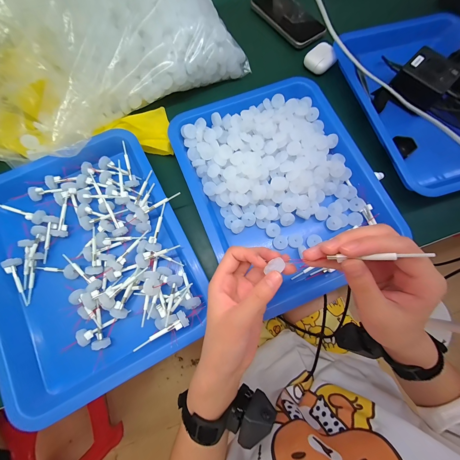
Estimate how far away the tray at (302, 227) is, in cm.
33.8
